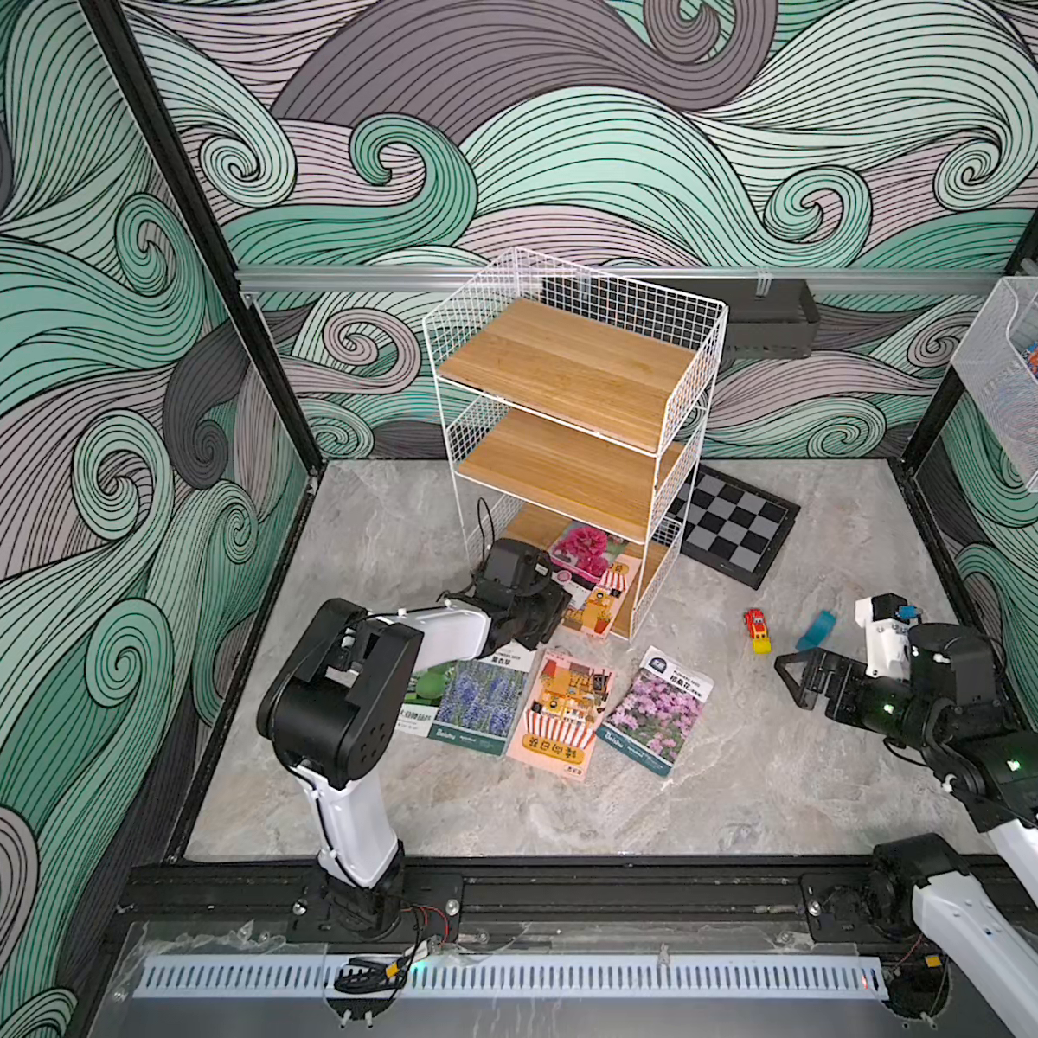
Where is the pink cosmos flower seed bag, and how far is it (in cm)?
(656, 715), 90.2 cm
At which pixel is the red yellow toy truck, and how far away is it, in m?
(755, 620), 0.978 m
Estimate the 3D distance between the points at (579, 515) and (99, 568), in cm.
56.9
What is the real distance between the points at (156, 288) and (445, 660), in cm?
64.6
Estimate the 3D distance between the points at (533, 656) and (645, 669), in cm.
17.2
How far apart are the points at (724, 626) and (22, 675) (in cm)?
87.0
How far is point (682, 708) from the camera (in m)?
0.911
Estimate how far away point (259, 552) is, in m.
1.094
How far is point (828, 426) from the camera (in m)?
1.231
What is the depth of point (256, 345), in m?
1.051
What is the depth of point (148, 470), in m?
0.811
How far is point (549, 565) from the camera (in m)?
1.053
